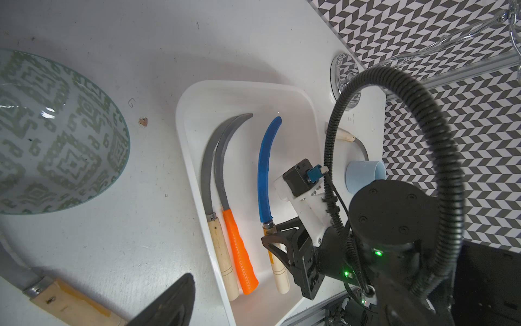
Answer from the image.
If this photo were flipped upside down, would the blue-bladed sickle at (264, 169) appear above the orange-handled sickle at (239, 253)?
Answer:
No.
Annotating this image, I draw a line starting at the grey sickle at (222, 253) and ending at the gripper. Does it head right or left?
Answer:
Right.
